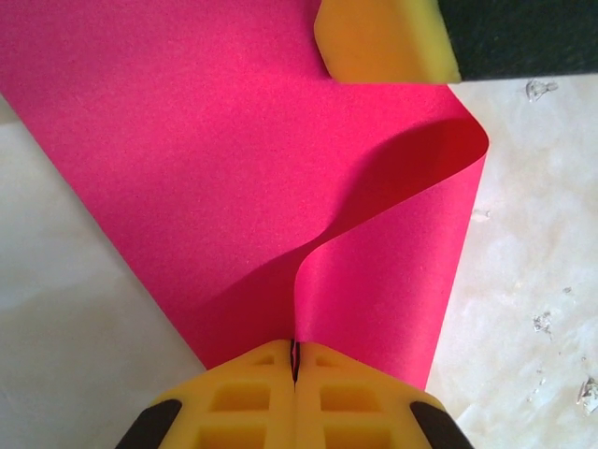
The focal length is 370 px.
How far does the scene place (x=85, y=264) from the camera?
0.08 metres

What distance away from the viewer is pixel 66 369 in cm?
8.0

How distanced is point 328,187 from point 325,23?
38mm

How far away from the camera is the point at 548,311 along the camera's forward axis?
0.13 m

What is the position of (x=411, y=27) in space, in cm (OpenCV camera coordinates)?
(2.0, -3.4, 6.2)

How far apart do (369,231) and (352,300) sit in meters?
0.02

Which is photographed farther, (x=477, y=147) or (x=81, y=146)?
(x=477, y=147)

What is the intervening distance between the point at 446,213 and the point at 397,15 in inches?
2.41

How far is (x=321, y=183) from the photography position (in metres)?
0.10

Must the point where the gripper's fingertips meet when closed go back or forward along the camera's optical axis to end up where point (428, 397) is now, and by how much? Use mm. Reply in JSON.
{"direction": "back", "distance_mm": 28}

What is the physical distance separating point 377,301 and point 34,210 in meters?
0.09

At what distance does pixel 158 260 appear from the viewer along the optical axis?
8.3cm

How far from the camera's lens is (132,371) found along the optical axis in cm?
8.4

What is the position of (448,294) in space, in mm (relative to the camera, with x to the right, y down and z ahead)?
(47, 20, 111)

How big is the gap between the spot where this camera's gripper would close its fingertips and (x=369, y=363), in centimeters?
2.3

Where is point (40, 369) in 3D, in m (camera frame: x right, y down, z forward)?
(-0.054, 0.031, 0.078)

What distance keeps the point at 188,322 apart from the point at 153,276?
0.01 m

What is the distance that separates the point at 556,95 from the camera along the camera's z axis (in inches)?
4.82

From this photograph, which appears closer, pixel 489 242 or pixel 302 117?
pixel 302 117

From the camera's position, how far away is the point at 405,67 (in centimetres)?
6.8

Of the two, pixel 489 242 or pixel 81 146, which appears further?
pixel 489 242

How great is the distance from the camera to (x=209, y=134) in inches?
3.34

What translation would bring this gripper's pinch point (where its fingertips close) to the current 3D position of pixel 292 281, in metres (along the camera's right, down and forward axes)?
(-0.001, -0.021, 0.000)

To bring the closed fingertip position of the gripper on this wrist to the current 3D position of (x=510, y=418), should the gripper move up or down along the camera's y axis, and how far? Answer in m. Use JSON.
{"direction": "down", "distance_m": 0.031}
